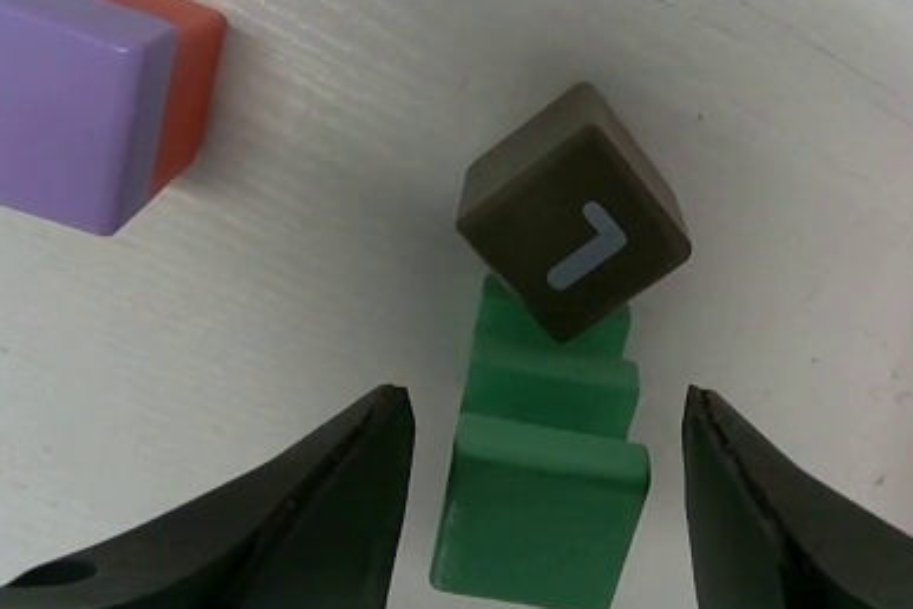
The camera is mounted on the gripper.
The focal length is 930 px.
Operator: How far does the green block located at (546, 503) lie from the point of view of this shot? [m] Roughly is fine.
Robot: 0.14 meters
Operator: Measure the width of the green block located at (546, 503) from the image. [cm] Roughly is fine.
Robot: 3 centimeters
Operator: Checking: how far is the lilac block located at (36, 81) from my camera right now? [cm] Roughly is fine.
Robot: 12 centimeters
